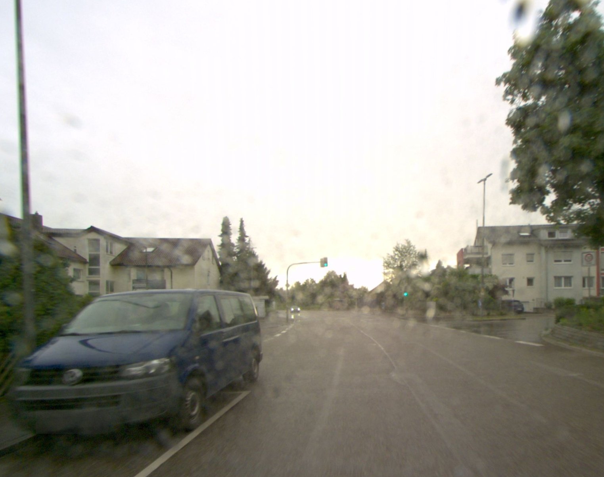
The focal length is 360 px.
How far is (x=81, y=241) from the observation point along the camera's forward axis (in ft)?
131

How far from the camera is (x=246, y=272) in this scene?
47.6 m

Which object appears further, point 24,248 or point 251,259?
point 251,259

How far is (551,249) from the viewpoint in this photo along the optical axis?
118 feet

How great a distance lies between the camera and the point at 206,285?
43.6m

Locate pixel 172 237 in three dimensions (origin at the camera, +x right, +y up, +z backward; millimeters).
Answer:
(-14478, -318, -46441)

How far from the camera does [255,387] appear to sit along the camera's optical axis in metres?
7.54

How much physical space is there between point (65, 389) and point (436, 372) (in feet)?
22.2

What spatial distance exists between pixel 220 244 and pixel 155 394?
51507 mm

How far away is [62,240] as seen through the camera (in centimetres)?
3993

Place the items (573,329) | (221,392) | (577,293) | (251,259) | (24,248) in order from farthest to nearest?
(251,259)
(577,293)
(573,329)
(24,248)
(221,392)

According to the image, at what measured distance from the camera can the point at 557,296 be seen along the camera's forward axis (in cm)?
3479

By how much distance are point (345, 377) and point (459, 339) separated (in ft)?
26.1

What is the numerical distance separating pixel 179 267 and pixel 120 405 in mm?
38137

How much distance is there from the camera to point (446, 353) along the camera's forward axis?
33.6ft

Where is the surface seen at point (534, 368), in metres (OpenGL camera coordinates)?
(5.32, -2.90, -7.09)

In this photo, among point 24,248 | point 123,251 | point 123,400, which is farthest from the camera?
point 123,251

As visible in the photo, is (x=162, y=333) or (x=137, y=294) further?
(x=137, y=294)

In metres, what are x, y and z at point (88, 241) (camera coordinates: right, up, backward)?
(-20.00, -0.80, -40.01)

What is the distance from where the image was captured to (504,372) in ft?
22.6

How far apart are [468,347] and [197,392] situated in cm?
952

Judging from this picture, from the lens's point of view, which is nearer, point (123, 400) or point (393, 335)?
point (123, 400)

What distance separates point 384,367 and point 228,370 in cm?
440
